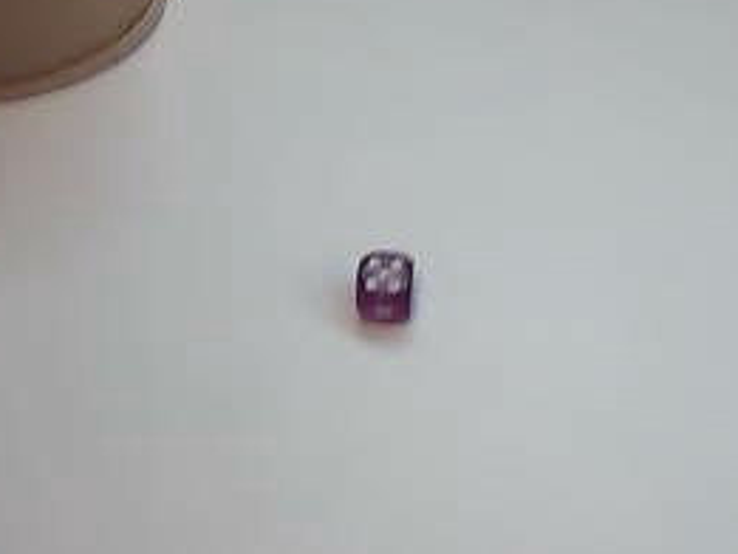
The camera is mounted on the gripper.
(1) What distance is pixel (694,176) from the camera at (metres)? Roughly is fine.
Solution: around 0.30 metres
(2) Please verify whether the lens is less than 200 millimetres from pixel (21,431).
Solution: no
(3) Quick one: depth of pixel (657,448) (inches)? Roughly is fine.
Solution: around 10 inches
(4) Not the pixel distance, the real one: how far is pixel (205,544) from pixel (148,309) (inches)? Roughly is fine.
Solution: around 2 inches
